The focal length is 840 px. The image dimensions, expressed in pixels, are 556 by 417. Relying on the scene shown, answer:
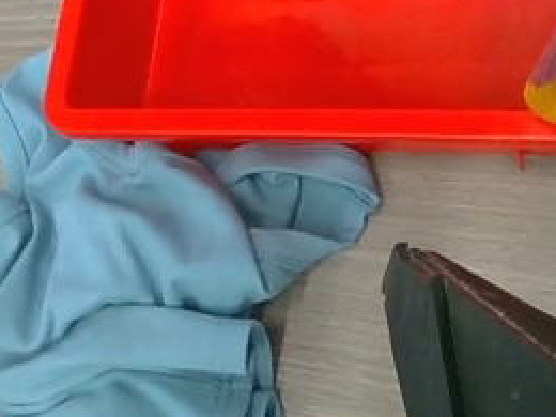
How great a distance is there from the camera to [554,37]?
0.280 m

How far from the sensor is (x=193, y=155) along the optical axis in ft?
1.491

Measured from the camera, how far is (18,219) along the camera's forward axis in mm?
477

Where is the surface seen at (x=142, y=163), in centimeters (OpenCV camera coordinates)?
(-7.3, -2.4, 44.3)

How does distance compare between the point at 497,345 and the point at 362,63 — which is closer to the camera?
the point at 497,345

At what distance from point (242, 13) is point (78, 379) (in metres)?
0.227

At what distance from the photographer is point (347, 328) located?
0.432m

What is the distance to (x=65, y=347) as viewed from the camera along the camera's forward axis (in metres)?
0.429

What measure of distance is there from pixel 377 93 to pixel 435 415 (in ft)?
1.077

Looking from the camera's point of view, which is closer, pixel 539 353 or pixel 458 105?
pixel 539 353

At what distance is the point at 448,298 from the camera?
0.130 meters

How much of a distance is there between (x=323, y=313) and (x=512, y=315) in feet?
1.062

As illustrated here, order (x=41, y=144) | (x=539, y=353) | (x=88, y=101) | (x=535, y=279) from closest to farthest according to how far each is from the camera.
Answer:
(x=539, y=353)
(x=535, y=279)
(x=88, y=101)
(x=41, y=144)

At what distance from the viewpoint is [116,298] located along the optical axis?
424 millimetres

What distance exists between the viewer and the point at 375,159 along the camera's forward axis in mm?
447

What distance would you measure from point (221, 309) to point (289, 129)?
96 mm

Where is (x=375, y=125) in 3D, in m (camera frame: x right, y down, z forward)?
(0.041, -0.036, 0.368)

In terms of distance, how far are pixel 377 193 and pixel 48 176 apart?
0.193m

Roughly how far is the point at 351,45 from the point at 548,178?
12.3cm

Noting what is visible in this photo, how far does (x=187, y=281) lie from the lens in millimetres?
408

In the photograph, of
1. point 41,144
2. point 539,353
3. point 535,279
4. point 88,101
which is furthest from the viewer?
point 41,144

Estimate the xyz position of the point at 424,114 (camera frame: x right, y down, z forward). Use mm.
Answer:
(61, -40, 362)
